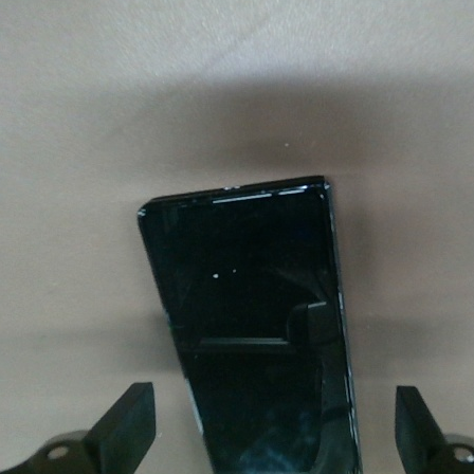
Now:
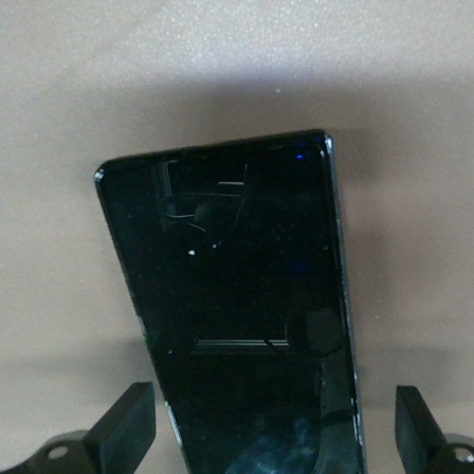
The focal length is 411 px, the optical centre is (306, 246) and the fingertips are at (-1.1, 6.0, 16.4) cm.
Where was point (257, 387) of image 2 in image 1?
[267, 385]
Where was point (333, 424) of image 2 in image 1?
[333, 419]
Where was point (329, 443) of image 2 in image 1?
[329, 435]
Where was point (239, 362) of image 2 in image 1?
[251, 361]
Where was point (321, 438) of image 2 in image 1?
[322, 430]
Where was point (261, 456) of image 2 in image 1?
[271, 443]
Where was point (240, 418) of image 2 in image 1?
[253, 411]
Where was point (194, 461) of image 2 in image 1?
[213, 449]
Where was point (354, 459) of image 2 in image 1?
[352, 452]
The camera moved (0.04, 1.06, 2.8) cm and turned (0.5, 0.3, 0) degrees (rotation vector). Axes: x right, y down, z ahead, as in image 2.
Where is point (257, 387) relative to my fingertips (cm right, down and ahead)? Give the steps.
Match in image 1: (267, 385)
Lens distortion: small
With the camera's turn undone = (267, 385) rotated by (-0.5, -0.3, 0) degrees = (265, 389)
Shift in x = 265 − 257 = 8 px, too small to triangulate
Depth ≈ 14.8 cm
Right of the camera = (x − centre x) × depth ÷ focal length = (257 − 306) × 14.8 ÷ 411 = -1.8 cm
Down from the camera = (y − centre y) × depth ÷ focal length = (387 − 246) × 14.8 ÷ 411 = 5.1 cm
Offset = (right, down, depth) − fingertips = (-1.8, 5.1, 14.8) − (-1.1, 6.0, 16.4) = (-0.7, -0.9, -1.6) cm
Between the fingers? maybe
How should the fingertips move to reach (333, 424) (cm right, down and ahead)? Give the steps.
Match in image 1: (333, 419)
Lens distortion: small
With the camera's turn undone = (333, 419) rotated by (-0.5, -0.3, 0) degrees = (331, 423)
Shift in x = 331 − 333 = -2 px, too small to triangulate
Depth ≈ 15.4 cm
Right of the camera = (x − centre x) × depth ÷ focal length = (333 − 306) × 15.4 ÷ 411 = 1.0 cm
Down from the camera = (y − centre y) × depth ÷ focal length = (424 − 246) × 15.4 ÷ 411 = 6.7 cm
Offset = (right, down, depth) − fingertips = (1.0, 6.7, 15.4) − (-1.1, 6.0, 16.4) = (2.1, 0.7, -1.0) cm
Between the fingers? maybe
